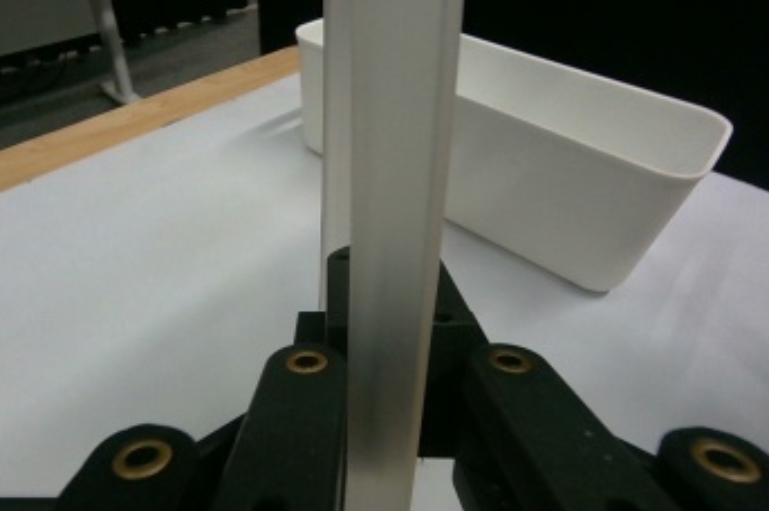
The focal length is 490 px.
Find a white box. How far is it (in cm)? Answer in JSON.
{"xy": [586, 153], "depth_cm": 26.2}
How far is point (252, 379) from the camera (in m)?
0.254
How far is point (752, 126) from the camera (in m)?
0.647
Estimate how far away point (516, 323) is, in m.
0.292
